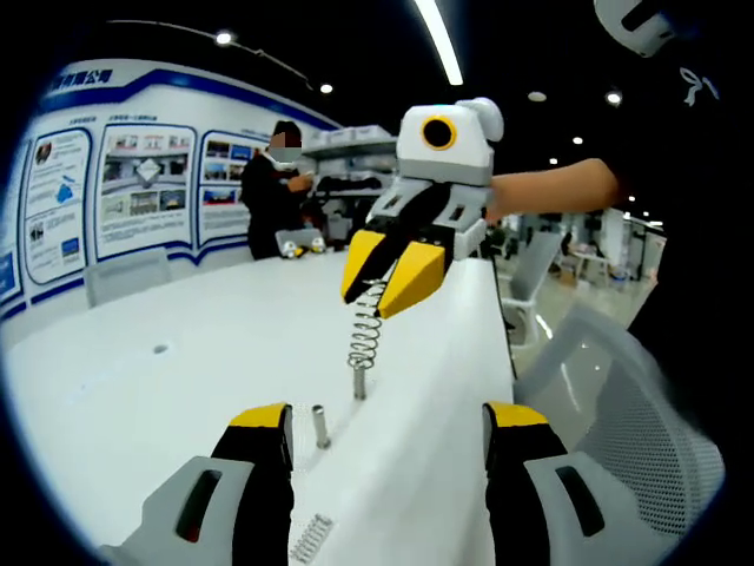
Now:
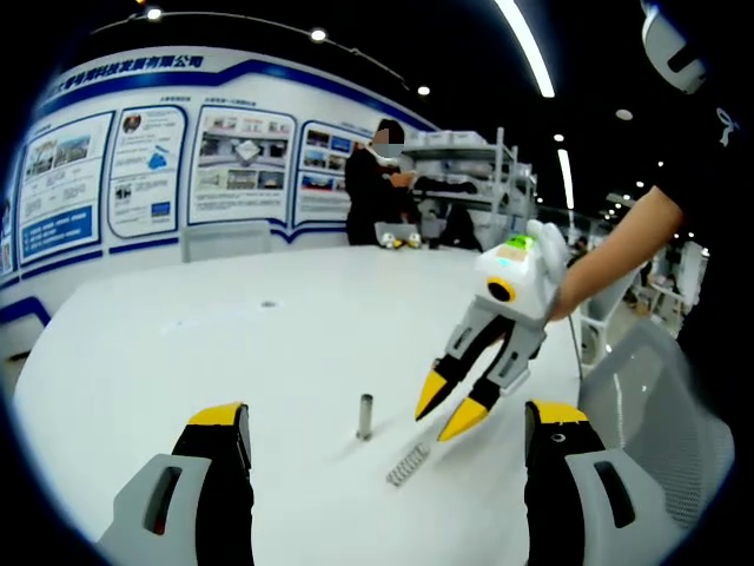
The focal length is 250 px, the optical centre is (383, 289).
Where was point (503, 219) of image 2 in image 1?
hidden
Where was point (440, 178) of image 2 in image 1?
[343, 177]
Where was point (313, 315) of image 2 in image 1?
[202, 357]
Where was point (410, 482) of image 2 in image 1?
[321, 556]
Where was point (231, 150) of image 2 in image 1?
[133, 172]
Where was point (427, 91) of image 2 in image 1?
[329, 89]
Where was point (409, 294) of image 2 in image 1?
[306, 311]
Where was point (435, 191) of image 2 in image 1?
[338, 191]
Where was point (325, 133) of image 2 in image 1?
[225, 143]
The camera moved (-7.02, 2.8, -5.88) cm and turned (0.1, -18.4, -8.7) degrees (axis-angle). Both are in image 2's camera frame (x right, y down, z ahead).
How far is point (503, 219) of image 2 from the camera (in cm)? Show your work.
In image 1: hidden, so can't triangulate
Depth by eye ≈ 261.9 cm
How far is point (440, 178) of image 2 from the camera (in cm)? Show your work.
In image 1: (343, 177)
Lens distortion: too large to triangulate
Depth by eye ≈ 261.3 cm
